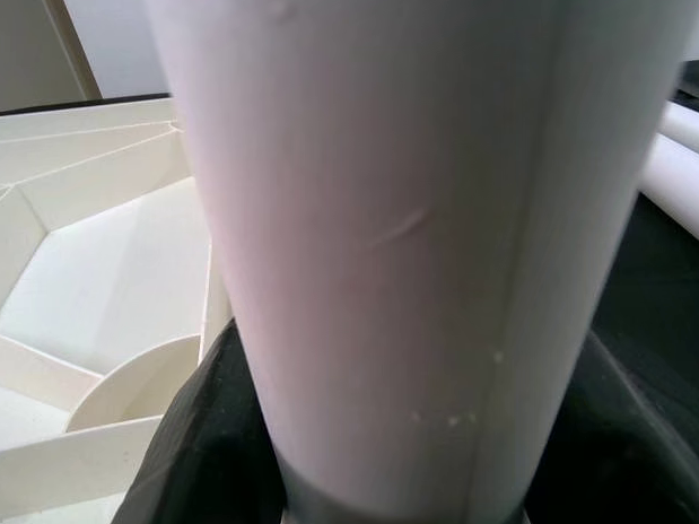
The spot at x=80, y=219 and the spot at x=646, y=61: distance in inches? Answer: 12.6
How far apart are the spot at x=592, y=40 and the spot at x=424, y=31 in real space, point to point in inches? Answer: 0.6
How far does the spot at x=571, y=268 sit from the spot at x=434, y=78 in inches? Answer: 1.2
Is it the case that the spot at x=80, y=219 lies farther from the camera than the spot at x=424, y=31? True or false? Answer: true
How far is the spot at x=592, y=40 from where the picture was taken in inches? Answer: 1.6
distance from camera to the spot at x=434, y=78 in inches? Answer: 1.6
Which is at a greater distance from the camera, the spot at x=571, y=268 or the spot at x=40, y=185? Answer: spot at x=40, y=185
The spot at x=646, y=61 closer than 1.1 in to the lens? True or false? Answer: false
